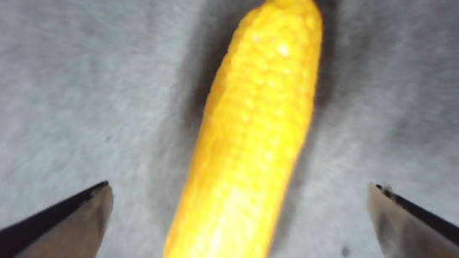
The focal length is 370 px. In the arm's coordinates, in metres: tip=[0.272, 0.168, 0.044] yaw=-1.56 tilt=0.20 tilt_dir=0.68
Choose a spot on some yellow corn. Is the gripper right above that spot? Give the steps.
Yellow corn: pixel (259, 106)
Where the gripper would land: (247, 192)
Offset right in the picture ≈ 0.003 m
Offset up in the picture ≈ 0.032 m
Picture right, in the arm's axes = (cos(yaw), sin(yaw)) = (cos(-1.56), sin(-1.56)) = (0.011, -1.000)
Picture up, in the arm's axes = (-sin(yaw), cos(yaw)) = (1.000, 0.011)
Move = offset right × picture right + offset up × picture up = 0.003 × (0.011, -1.000) + 0.032 × (1.000, 0.011) = (0.032, -0.003) m
Target = tip + move = (0.272, 0.168) + (0.032, -0.003) = (0.304, 0.165) m
Length of the move = √(0.032² + (-0.003)²) = 0.032 m
Lined up (within 0.02 m)? 0.032 ≥ 0.02, so no
